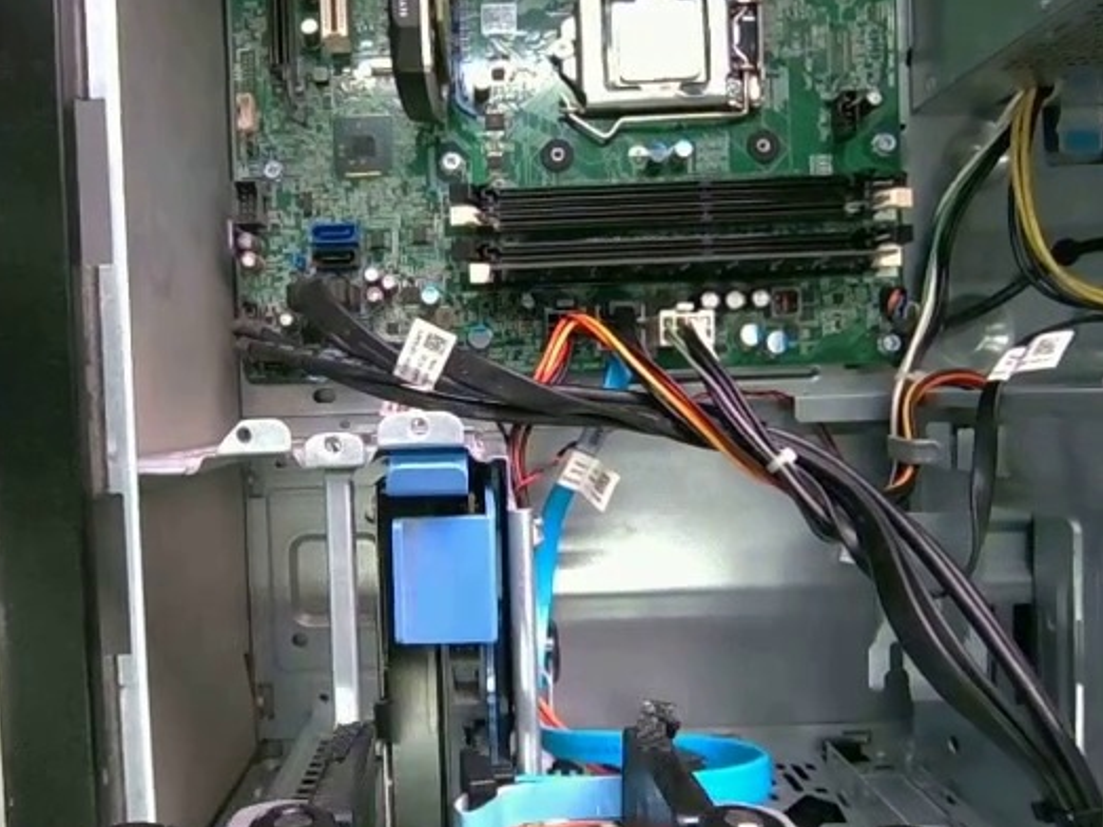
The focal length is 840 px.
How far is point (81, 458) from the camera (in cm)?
15.7
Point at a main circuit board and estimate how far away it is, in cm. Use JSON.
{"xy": [355, 190], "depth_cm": 31.0}
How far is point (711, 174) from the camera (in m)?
0.304
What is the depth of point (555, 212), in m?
0.297
